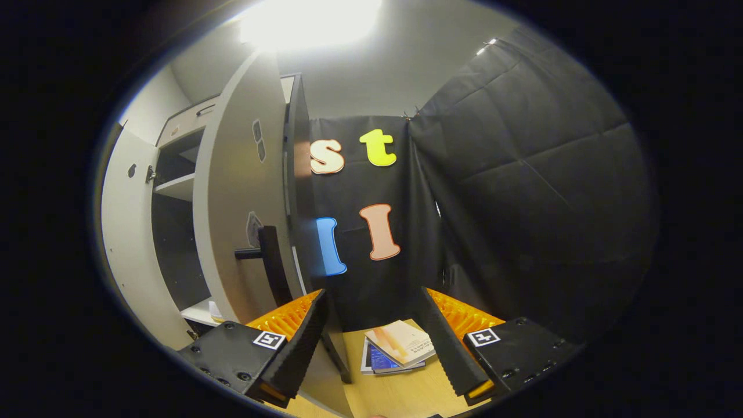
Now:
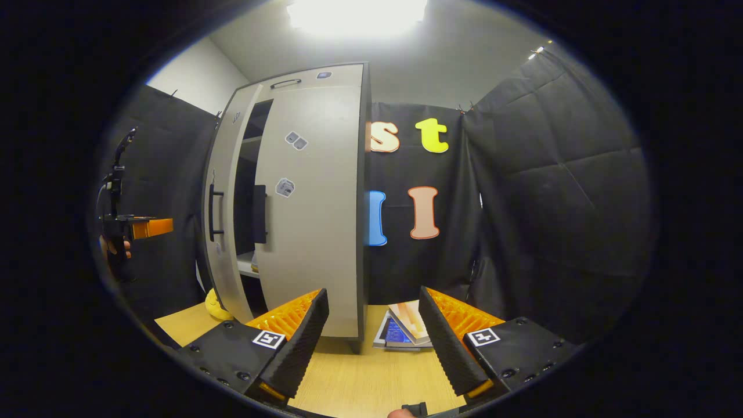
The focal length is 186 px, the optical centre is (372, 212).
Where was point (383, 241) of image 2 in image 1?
[342, 269]
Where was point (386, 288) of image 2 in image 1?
[358, 315]
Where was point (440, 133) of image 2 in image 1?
[386, 145]
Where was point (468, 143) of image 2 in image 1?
[417, 151]
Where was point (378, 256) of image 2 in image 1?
[341, 285]
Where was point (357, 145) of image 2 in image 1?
[286, 176]
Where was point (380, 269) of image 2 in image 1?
[346, 297]
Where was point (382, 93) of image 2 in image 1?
[322, 109]
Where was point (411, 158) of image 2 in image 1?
[359, 176]
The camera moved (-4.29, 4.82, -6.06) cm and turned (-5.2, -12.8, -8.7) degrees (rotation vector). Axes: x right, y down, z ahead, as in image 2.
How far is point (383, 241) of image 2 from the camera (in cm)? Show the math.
In image 1: (342, 269)
Lens distortion: too large to triangulate
Depth by eye ≈ 92.6 cm
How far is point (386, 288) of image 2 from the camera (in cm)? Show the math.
In image 1: (358, 315)
Lens distortion: too large to triangulate
Depth by eye ≈ 99.4 cm
